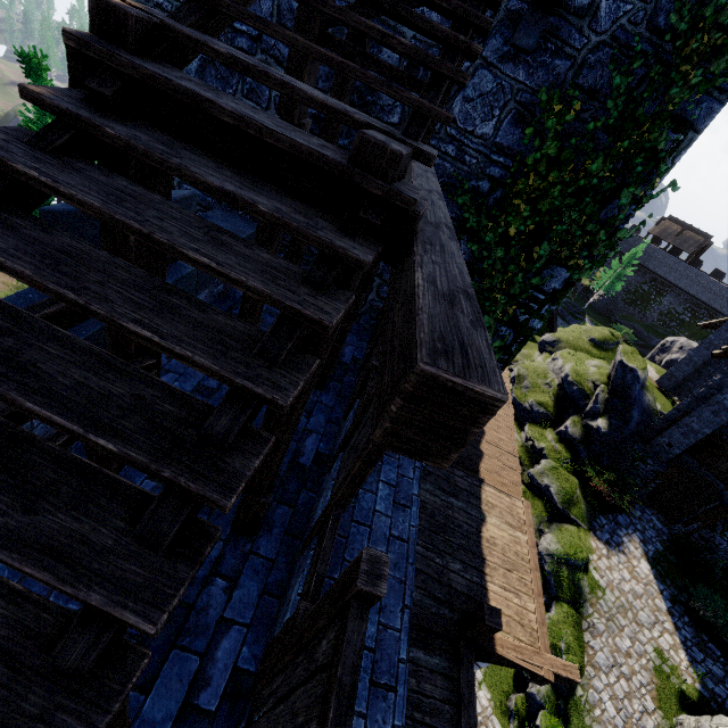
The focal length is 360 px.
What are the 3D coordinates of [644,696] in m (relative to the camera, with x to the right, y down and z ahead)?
(9.12, 10.83, 11.84)

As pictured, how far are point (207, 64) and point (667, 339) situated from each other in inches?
1627

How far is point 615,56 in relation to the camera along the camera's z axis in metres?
4.98

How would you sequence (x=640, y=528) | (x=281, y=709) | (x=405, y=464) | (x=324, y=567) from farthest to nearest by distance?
(x=640, y=528) → (x=405, y=464) → (x=324, y=567) → (x=281, y=709)

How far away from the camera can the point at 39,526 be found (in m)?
1.12

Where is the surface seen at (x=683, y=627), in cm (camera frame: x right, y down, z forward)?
(1181, 975, 1348)

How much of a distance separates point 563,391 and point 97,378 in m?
22.4

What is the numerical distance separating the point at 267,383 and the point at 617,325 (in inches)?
2242

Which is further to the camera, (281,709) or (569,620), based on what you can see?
(569,620)

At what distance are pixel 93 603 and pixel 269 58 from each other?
25.1 ft

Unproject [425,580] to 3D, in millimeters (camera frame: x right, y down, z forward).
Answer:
(1277, 4463, 7496)

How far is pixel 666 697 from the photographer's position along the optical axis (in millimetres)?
11875

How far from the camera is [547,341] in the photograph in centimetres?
2523

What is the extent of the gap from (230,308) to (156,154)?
5460mm

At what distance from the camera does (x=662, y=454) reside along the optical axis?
669 inches

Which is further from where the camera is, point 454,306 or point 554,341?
point 554,341

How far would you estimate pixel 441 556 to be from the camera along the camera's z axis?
26.3ft

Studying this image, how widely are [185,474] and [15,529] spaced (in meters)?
0.48

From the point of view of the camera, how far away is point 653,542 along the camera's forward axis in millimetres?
16016

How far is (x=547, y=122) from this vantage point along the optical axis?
5.36 m

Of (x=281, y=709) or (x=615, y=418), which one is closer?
(x=281, y=709)

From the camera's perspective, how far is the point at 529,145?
226 inches

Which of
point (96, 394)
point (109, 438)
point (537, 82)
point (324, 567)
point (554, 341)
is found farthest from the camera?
point (554, 341)
